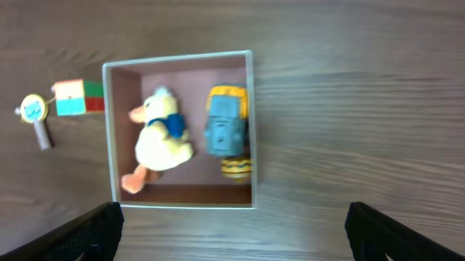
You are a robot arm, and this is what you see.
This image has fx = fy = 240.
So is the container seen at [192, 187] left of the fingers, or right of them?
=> Easy: left.
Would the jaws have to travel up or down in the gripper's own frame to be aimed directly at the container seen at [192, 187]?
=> Go down.
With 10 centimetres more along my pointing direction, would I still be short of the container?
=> yes
